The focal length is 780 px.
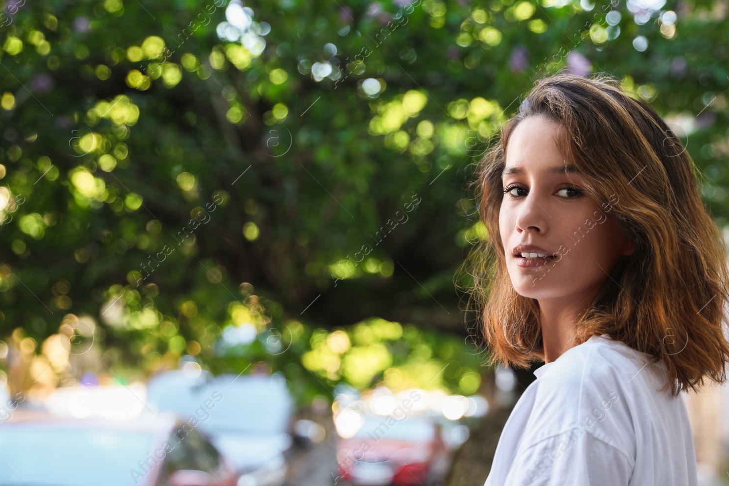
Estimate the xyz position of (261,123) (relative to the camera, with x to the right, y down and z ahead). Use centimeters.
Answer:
(-63, -73, 481)

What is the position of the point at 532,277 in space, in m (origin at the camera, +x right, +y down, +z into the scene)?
(0.28, 0.06, 1.30)

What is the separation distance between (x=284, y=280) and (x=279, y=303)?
160mm

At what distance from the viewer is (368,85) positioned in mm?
4266

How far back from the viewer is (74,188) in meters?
4.75

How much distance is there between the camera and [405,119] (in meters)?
4.60

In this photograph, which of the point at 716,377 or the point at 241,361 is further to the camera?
the point at 241,361

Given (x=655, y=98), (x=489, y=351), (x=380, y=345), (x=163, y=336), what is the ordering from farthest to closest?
(x=380, y=345), (x=163, y=336), (x=655, y=98), (x=489, y=351)

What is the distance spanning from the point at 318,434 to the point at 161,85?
5086 millimetres

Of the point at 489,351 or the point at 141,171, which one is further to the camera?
the point at 141,171

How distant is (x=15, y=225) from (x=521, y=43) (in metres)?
3.27

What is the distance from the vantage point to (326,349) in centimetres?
622

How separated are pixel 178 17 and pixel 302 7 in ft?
2.23

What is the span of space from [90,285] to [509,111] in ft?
9.59

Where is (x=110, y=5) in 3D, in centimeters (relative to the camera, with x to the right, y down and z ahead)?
(-132, -123, 406)

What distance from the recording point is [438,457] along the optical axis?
54.5 ft

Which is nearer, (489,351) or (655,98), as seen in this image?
(489,351)

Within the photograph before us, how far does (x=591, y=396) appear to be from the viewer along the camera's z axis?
3.46 ft

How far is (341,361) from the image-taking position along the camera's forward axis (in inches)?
221

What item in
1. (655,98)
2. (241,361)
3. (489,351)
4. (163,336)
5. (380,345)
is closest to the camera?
(489,351)

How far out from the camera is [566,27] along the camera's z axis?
11.3 feet

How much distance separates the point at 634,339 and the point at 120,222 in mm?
4153

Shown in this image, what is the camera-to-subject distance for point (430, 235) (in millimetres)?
5272
